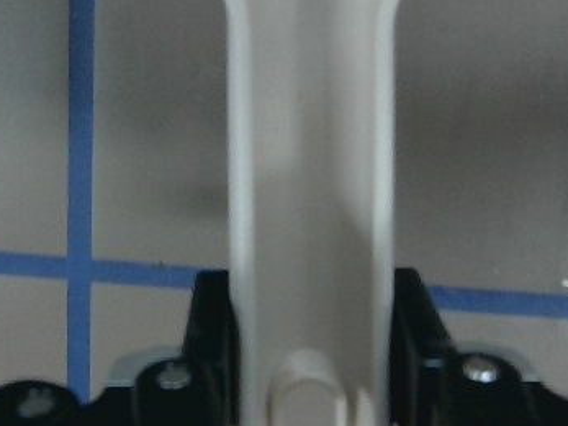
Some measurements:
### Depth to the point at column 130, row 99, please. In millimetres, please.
Around 314 millimetres.

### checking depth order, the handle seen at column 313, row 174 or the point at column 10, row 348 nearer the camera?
Going with the handle seen at column 313, row 174.

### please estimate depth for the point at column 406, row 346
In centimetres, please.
It's roughly 13.3 centimetres from the lens.

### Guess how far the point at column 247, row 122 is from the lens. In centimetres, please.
Roughly 14.8 centimetres.

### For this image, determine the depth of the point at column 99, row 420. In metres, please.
Estimated at 0.107 metres.

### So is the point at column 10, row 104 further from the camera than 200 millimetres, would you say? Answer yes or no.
Yes

